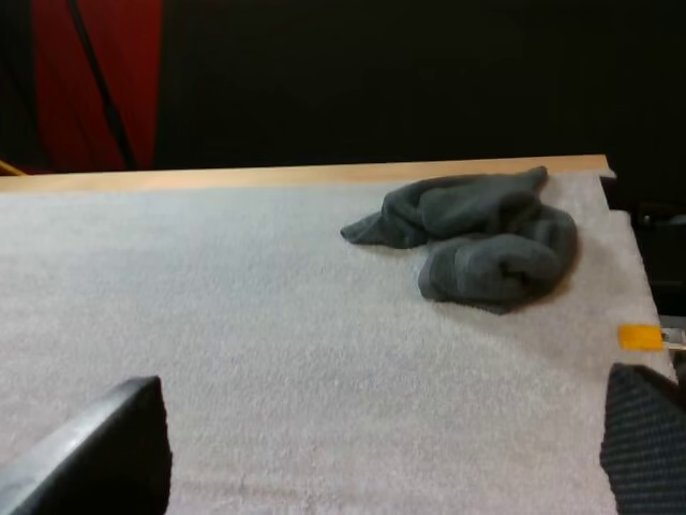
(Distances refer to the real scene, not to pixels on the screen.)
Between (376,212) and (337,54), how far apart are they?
627mm

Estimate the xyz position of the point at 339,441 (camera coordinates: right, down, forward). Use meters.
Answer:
(-0.009, 0.139, 0.524)

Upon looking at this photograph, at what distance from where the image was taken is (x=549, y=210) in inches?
27.71

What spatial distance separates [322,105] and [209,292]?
757 millimetres

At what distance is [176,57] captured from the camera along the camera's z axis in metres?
1.377

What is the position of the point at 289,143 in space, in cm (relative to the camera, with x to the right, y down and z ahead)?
(-13.4, -27.3, 143.4)

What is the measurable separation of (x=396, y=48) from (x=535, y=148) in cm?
34.2

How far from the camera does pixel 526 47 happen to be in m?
1.228

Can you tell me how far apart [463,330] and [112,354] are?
1.133 feet

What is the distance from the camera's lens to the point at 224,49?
4.412 ft

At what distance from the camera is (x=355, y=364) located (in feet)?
1.935

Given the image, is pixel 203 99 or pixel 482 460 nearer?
pixel 482 460

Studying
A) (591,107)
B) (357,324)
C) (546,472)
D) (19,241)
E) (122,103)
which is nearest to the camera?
(546,472)

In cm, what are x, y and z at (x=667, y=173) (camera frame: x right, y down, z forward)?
(61.6, -18.4, 128.3)

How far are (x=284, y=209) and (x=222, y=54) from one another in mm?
668

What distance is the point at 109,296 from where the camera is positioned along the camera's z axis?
0.728 m

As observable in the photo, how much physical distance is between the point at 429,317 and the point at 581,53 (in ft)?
2.676

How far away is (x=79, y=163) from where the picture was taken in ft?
5.153

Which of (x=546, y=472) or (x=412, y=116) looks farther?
(x=412, y=116)

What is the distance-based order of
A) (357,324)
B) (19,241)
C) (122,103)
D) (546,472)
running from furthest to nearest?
(122,103)
(19,241)
(357,324)
(546,472)

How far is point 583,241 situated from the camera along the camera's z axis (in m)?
0.686

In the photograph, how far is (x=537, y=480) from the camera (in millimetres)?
471

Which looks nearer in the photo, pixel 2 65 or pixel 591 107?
pixel 591 107
